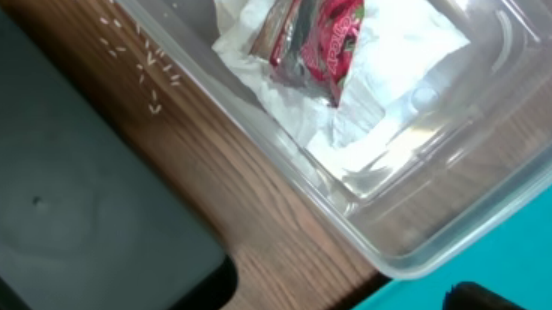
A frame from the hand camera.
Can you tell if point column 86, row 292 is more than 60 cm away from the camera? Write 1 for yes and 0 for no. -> 0
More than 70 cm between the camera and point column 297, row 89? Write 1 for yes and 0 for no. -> 0
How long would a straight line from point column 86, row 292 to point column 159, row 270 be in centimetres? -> ~6.0 cm
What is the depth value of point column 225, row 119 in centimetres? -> ~34.2 cm
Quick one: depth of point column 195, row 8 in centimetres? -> ~32.3 cm
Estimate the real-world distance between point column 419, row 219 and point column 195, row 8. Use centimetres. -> ~21.4 cm
